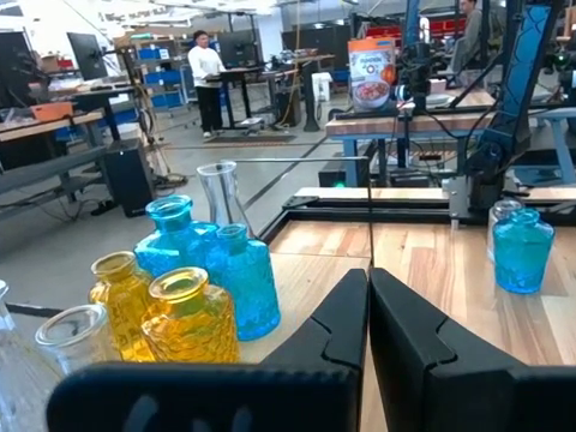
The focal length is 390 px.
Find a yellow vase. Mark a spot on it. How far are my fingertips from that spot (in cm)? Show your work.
Where the fingertips would meet: at (370, 287), depth ≈ 11.0 cm
Yellow vase: at (190, 325), depth ≈ 29.9 cm
Ahead = object depth - fingertip depth = 29.9 - 11.0 = 18.9 cm
Right of the fingertips ≈ -12.1 cm
Down from the fingertips ≈ 6.3 cm
Distance = √(ahead² + right² + down²) = √(18.9² + (-12.1)² + 6.3²) = 23.3 cm
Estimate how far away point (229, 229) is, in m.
0.392
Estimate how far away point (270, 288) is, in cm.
40.0
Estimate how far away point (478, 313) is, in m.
0.456
